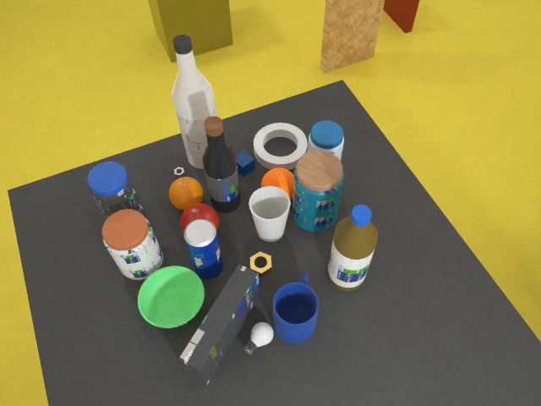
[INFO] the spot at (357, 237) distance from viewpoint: 75.5 cm
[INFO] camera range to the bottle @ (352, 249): 76.8 cm
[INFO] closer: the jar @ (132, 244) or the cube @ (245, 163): the jar
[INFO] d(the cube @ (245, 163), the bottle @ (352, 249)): 34.2 cm
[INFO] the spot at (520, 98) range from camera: 231.6 cm
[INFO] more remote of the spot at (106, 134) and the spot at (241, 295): the spot at (106, 134)
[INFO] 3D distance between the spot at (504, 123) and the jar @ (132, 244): 197.2 cm
